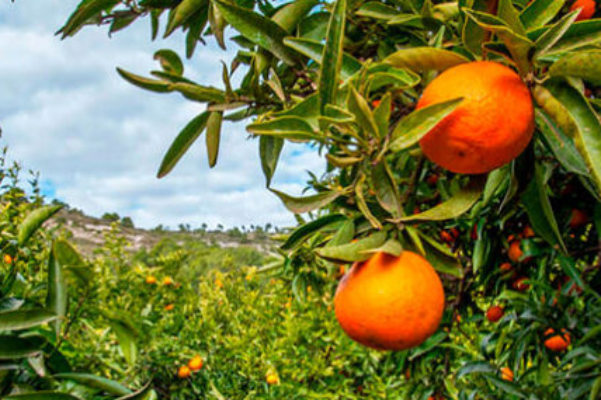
The orange at (478, 117) measures 2.6 inches across.
